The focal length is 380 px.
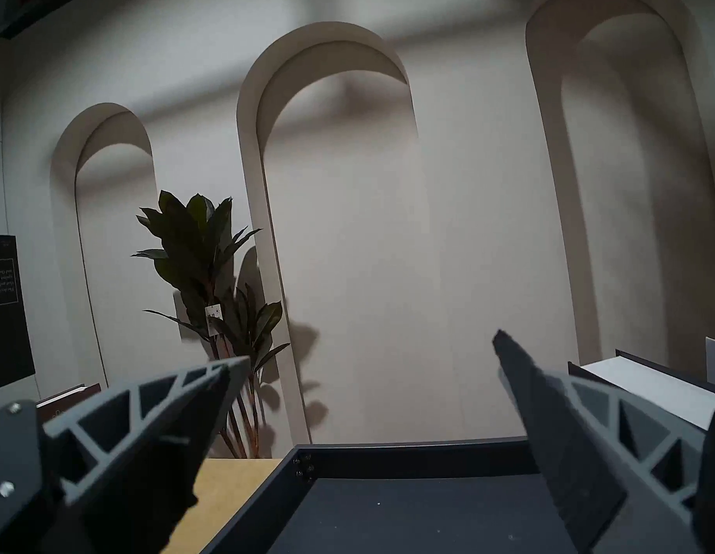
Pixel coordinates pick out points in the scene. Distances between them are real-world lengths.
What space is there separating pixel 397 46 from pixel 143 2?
4.658 feet

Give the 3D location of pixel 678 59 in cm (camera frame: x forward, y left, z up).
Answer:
(137.1, -144.9, 97.6)

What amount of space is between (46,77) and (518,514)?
9.683ft

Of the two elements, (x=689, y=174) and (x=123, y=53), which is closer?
(x=689, y=174)

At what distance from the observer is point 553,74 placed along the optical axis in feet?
5.001

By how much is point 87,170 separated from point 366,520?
8.260ft

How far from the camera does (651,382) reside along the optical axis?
0.223 m

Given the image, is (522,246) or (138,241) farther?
(138,241)

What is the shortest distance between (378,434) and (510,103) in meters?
1.618

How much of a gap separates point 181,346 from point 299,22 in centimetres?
174.3

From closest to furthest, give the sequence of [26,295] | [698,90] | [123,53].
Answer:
1. [698,90]
2. [123,53]
3. [26,295]

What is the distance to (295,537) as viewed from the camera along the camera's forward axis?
17.85 inches

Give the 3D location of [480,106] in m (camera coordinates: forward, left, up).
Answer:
(1.437, -0.488, 0.679)

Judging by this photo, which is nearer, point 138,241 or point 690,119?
point 690,119

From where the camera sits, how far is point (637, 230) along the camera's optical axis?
150.6 cm

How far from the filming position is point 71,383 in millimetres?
2067

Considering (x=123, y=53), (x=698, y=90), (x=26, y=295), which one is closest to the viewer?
(x=698, y=90)

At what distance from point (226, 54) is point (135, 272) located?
4.184 feet

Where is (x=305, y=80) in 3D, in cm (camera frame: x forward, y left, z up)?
(178.4, 26.1, 95.8)

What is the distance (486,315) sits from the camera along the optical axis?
1.511m

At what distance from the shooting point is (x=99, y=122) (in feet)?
6.687

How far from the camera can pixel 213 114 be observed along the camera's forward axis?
1.699 m

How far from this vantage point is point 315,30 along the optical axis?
1.616 metres
